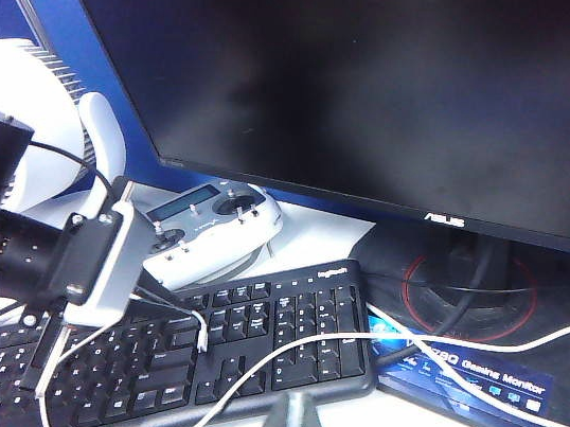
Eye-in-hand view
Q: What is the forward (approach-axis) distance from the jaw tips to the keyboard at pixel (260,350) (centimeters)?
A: 23.3
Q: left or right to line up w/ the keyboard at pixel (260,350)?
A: left
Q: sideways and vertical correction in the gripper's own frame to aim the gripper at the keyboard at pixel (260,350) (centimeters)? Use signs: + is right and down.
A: (-6.6, 24.4)
